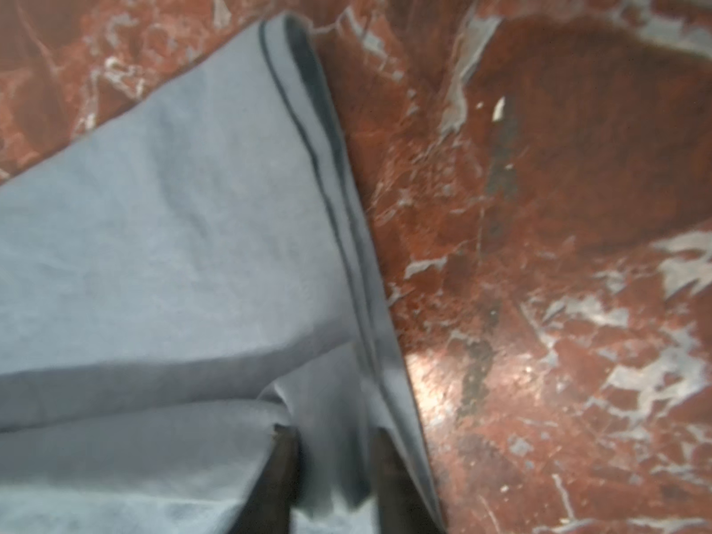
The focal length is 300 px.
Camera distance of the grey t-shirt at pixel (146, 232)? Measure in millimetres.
Approx. 114mm
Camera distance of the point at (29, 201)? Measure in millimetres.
Approx. 123mm
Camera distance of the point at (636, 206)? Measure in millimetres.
Approx. 93mm
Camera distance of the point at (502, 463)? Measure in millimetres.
Approx. 120mm
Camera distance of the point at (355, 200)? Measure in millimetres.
Approx. 104mm
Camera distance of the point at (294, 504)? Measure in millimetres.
Approx. 82mm
